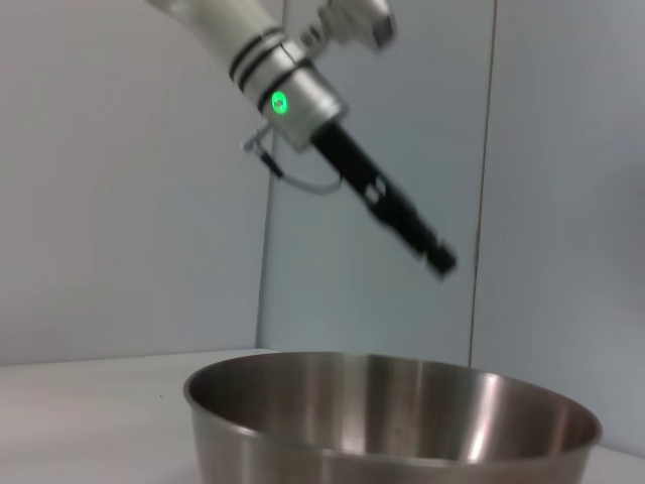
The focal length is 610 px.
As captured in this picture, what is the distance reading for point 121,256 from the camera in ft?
2.649

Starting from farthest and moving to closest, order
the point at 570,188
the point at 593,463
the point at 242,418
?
the point at 570,188, the point at 593,463, the point at 242,418

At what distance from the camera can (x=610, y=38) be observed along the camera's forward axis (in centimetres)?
59.9

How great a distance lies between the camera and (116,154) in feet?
2.594

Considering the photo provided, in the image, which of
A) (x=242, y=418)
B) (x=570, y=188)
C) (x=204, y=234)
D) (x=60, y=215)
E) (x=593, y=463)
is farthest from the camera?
(x=204, y=234)

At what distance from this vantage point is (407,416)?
427 mm

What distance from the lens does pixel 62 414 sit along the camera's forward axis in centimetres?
54.4

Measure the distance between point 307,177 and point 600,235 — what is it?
0.430 meters

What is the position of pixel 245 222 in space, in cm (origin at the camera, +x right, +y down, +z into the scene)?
(-12.7, -3.2, 92.0)

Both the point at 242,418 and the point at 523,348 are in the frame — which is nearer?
the point at 242,418

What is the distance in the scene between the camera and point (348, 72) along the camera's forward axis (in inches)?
33.39

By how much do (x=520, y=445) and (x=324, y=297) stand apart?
51.4 cm

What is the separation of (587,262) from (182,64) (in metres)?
0.573

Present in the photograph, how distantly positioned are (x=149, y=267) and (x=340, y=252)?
0.261 m

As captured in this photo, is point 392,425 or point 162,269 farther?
point 162,269

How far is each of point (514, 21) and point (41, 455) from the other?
2.033 ft

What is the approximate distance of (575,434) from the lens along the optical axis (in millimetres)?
336

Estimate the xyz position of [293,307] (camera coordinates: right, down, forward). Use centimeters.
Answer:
(-5.4, 9.6, 91.6)

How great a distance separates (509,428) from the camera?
386 mm

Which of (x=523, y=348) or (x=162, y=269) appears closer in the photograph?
(x=523, y=348)

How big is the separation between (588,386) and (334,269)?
0.368 meters

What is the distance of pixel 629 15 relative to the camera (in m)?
0.587

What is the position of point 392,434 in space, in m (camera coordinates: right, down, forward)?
(0.044, 0.132, 0.425)
